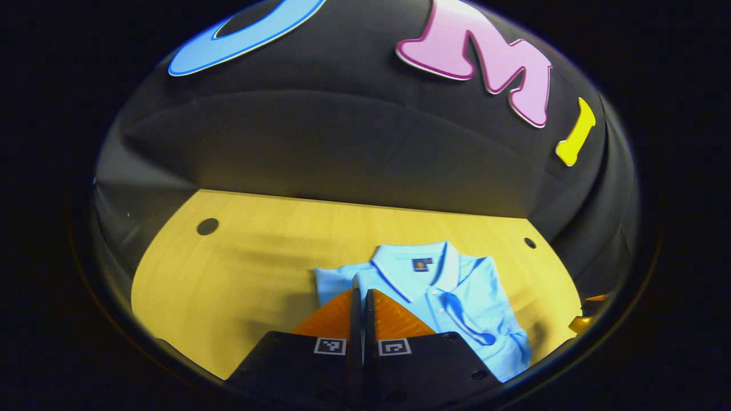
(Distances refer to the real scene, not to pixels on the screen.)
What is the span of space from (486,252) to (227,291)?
1.582ft

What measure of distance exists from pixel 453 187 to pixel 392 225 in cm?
15.5

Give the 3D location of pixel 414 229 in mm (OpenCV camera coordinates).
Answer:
(101, 45, 359)

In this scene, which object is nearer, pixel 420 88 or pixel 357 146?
pixel 420 88

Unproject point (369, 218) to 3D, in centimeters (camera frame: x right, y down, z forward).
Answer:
(1.0, 2.0, 36.7)

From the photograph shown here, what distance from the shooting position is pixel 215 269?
0.648 feet

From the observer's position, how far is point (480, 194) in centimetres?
35.5

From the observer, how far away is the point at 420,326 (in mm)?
76

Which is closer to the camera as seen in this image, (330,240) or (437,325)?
(437,325)

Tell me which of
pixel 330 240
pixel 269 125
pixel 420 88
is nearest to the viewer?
pixel 420 88

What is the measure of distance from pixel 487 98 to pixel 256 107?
1.123ft

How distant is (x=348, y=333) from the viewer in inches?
2.86

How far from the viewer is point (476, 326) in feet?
0.581

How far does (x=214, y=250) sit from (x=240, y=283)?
0.093 metres

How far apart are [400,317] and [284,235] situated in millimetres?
259

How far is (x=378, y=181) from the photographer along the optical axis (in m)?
0.326

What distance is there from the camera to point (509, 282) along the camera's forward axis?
25.5 cm

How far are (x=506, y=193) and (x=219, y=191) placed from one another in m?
0.715

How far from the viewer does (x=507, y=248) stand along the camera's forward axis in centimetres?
34.1

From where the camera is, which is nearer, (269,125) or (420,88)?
(420,88)

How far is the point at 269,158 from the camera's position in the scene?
10.55 inches

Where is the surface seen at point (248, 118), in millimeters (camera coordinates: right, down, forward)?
(-172, -153, 197)

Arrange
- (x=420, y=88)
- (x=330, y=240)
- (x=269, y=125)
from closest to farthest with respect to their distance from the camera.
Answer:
(x=420, y=88) → (x=269, y=125) → (x=330, y=240)
